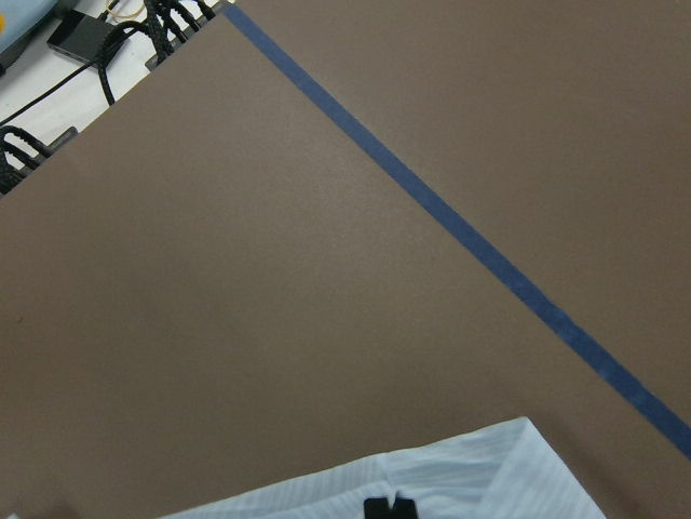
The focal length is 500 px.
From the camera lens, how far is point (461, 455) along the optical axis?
8.53 inches

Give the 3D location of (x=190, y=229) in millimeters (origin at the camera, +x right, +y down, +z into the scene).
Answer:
(-89, -16, 283)

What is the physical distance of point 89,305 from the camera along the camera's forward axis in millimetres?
281

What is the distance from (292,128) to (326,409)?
15.9cm

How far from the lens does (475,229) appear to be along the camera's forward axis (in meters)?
0.25

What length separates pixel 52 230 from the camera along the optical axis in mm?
302

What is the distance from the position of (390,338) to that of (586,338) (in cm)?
8.9

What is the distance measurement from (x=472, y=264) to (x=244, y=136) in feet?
0.50

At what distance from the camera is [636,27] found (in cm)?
26.8

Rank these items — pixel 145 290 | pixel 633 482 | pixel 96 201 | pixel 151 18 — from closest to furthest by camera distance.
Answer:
pixel 633 482, pixel 145 290, pixel 96 201, pixel 151 18

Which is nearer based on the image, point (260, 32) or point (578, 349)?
point (578, 349)

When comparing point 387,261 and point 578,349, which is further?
point 387,261

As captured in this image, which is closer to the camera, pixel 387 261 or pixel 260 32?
pixel 387 261

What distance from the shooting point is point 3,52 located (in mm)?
472

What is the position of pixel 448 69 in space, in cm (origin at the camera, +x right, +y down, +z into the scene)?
(5.8, -10.6, 28.2)

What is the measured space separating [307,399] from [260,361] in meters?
0.03

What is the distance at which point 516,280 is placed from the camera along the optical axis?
0.24 m

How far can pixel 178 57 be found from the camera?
0.33 meters

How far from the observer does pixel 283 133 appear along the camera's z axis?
0.955 ft

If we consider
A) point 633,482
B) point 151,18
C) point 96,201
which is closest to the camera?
point 633,482

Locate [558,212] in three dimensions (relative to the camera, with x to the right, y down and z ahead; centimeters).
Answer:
(10.4, -2.2, 24.5)

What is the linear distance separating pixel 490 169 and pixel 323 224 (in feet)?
0.30

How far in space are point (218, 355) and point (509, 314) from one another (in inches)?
5.74
